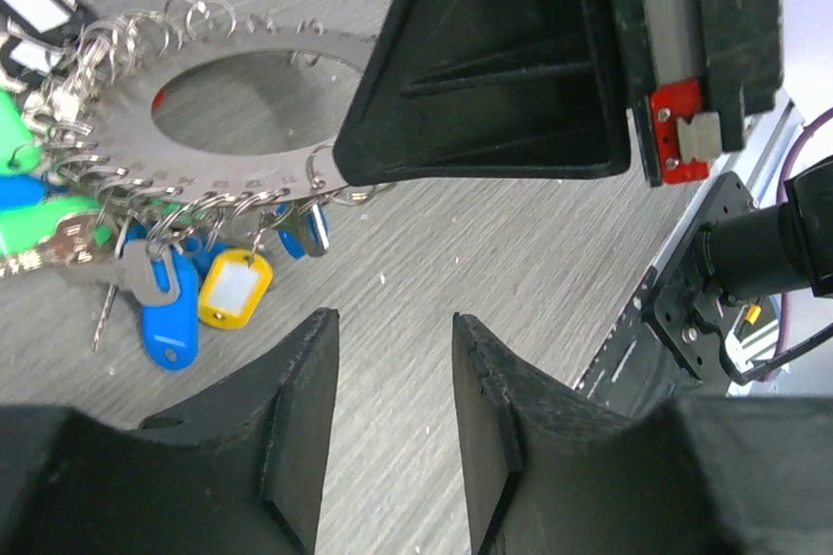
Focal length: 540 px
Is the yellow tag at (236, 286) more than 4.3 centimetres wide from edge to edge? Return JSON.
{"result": false}
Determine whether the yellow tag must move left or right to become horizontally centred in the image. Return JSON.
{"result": "right"}
